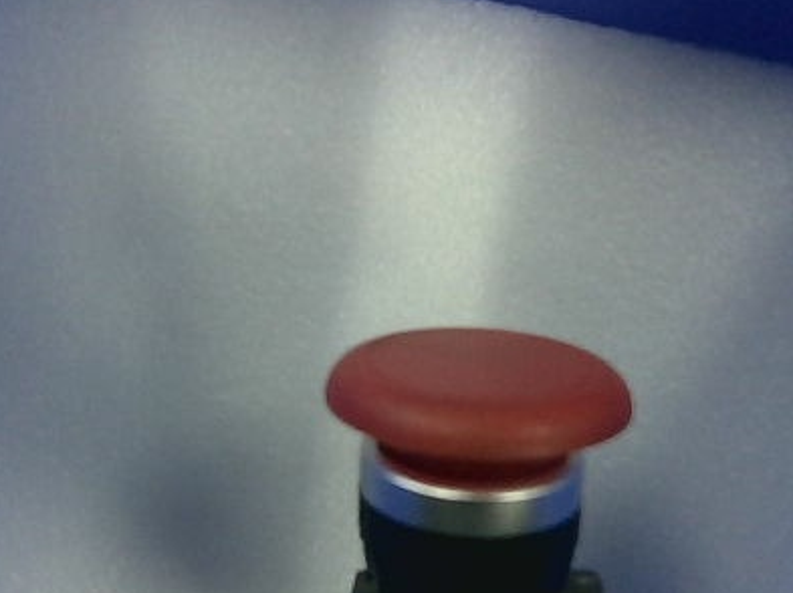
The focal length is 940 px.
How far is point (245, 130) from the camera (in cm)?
15.8
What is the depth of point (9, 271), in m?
0.16
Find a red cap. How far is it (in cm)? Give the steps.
Pixel: (485, 408)
Opposite edges: (331, 408), (630, 408)
Size in pixels = 630 - 331 = 299 px
Physical size ~ 4.3 cm
Depth = focal length * physical size / size in pixels = 940 * 4.3 / 299 = 13.5 cm
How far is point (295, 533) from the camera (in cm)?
17.2
